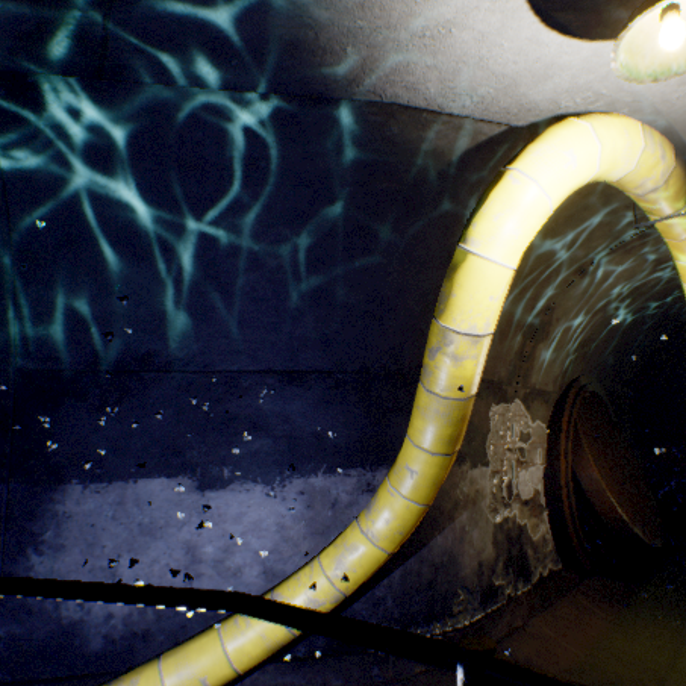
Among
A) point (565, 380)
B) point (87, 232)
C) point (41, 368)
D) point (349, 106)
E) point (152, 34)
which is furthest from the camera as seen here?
point (565, 380)

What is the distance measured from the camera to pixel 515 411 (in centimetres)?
586

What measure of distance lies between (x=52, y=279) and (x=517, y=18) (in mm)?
3859

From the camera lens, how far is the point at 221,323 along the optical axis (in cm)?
448

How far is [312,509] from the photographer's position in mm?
4381

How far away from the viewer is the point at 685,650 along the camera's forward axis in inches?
204

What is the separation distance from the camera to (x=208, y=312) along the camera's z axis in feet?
14.6

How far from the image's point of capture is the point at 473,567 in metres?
4.84

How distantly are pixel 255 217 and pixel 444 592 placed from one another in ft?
12.8

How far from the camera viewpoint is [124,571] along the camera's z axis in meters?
4.26

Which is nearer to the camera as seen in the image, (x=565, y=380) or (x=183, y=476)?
(x=183, y=476)

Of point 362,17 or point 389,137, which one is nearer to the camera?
point 362,17

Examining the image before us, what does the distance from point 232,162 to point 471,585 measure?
452 centimetres

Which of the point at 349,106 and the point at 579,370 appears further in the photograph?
the point at 579,370

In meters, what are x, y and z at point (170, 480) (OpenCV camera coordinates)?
(-1.51, 1.24, 4.42)

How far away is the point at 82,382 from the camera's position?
175 inches

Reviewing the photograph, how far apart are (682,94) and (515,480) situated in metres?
4.31

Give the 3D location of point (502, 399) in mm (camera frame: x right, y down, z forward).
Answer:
(1924, 683, 5611)

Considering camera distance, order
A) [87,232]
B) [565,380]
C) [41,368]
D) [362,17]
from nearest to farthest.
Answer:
[362,17] → [87,232] → [41,368] → [565,380]

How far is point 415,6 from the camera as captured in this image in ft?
8.29

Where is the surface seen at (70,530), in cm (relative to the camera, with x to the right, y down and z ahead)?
(-228, 161, 429)

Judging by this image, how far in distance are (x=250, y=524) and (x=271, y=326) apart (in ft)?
5.87

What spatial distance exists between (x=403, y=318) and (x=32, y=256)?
10.1ft
